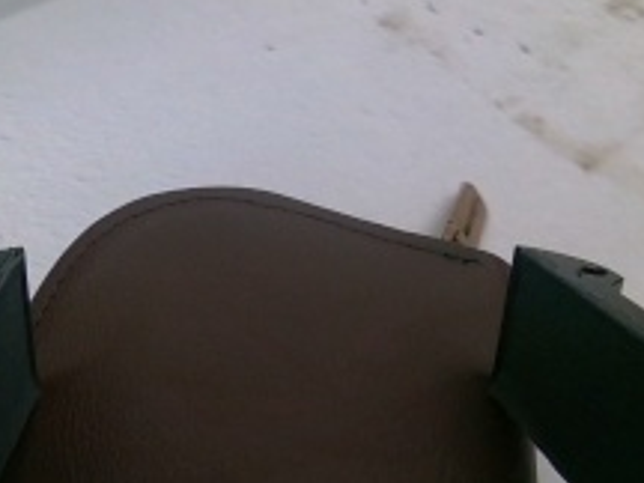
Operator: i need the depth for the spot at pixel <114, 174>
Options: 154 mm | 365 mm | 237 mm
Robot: 154 mm
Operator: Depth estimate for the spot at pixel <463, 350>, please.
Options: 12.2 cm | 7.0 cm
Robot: 12.2 cm
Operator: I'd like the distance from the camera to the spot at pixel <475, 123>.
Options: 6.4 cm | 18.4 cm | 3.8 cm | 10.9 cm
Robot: 18.4 cm
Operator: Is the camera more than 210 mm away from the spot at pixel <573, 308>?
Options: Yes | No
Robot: No
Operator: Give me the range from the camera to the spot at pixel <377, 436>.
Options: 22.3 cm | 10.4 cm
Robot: 10.4 cm
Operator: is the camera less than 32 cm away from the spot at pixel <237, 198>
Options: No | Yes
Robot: Yes
